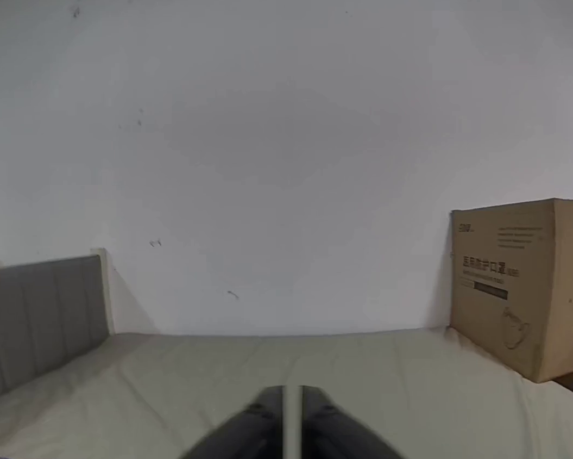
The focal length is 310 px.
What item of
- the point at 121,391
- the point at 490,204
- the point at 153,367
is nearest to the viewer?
the point at 121,391

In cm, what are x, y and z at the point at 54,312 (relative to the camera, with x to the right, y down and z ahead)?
(-80.6, 26.9, 84.5)

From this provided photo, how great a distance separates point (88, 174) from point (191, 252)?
65.5 centimetres

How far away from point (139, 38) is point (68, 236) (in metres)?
1.044

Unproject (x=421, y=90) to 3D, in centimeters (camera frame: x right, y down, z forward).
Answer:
(59.3, -62.9, 121.0)

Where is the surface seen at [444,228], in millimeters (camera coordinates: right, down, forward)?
(667, -15, 1199)

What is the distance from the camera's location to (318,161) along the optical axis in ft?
4.032

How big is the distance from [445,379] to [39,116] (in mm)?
2176

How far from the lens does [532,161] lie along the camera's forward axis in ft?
3.806

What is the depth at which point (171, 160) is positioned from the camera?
1254 millimetres

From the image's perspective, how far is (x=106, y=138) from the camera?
1.270 metres

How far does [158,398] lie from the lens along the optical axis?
2.170ft

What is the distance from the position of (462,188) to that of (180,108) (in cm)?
127.6

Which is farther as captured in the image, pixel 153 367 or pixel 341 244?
pixel 341 244

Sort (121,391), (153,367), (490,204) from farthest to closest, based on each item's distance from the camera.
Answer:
(490,204), (153,367), (121,391)

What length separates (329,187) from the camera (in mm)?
1224

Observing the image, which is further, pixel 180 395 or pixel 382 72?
pixel 382 72

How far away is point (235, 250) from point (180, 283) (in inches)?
11.07

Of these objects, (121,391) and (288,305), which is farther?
(288,305)

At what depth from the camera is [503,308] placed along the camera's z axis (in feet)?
2.637

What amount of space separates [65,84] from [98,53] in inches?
9.60

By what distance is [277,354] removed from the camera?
0.981 meters

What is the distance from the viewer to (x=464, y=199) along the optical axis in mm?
1192
